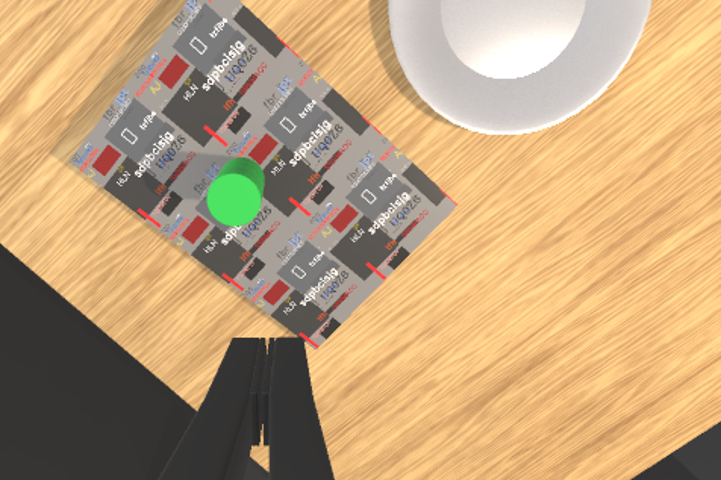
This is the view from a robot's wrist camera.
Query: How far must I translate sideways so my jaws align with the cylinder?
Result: 3.0 cm left.
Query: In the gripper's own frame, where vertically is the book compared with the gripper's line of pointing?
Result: 3.2 cm up.
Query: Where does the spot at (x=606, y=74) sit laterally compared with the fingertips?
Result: 22.8 cm right.
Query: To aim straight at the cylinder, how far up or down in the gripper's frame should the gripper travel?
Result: 1.1 cm up.
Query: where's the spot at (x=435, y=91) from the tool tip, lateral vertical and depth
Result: 10.4 cm right, 7.0 cm up and 26.3 cm forward.
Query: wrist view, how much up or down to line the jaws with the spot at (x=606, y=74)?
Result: 8.1 cm up.
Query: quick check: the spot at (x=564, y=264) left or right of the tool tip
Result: Right.
